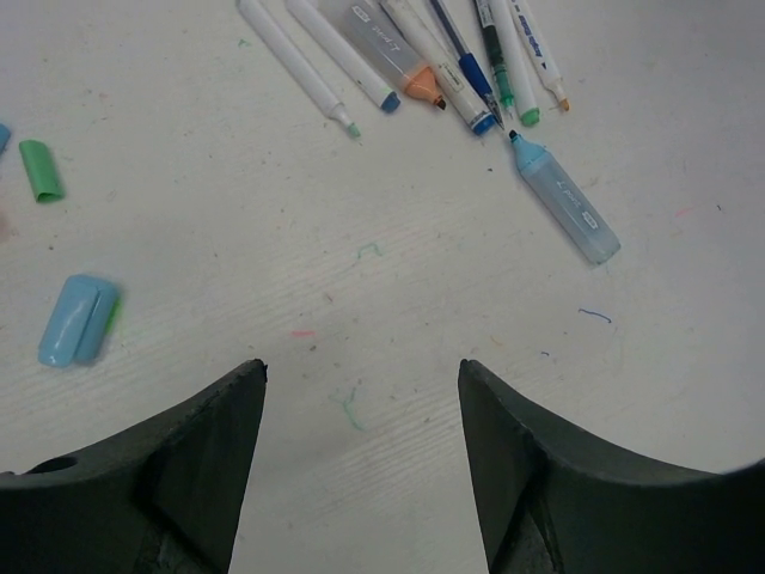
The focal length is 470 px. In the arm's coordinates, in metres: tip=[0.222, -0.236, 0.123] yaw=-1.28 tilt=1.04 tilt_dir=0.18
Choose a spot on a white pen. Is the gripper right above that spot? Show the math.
White pen: at (299, 66)
Where the gripper would land: (335, 372)
Error right in the image ≈ -0.026 m
Error up in the image ≈ 0.178 m
Image right, in the arm's axes = (cos(yaw), sin(yaw)) = (cos(-1.28), sin(-1.28)) = (0.287, -0.958)
Image up, in the arm's axes = (-sin(yaw), cos(yaw)) = (0.958, 0.287)
Move = error right · image right + error up · image up = -0.026 · (0.287, -0.958) + 0.178 · (0.958, 0.287) = (0.163, 0.076) m
New position = tip + move = (0.222, -0.236) + (0.163, 0.076) = (0.385, -0.160) m
Length of the move = √(0.163² + 0.076²) = 0.180 m
Lined up (within 0.02 m)? 0.180 ≥ 0.02, so no
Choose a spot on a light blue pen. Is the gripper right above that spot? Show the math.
Light blue pen: at (538, 166)
Where the gripper would land: (335, 372)
Error right in the image ≈ 0.123 m
Error up in the image ≈ 0.126 m
Image right, in the arm's axes = (cos(yaw), sin(yaw)) = (cos(-1.28), sin(-1.28)) = (0.287, -0.958)
Image up, in the arm's axes = (-sin(yaw), cos(yaw)) = (0.958, 0.287)
Move = error right · image right + error up · image up = 0.123 · (0.287, -0.958) + 0.126 · (0.958, 0.287) = (0.156, -0.082) m
New position = tip + move = (0.222, -0.236) + (0.156, -0.082) = (0.378, -0.318) m
Length of the move = √(0.156² + (-0.082)²) = 0.176 m
Lined up (within 0.02 m)? 0.176 ≥ 0.02, so no
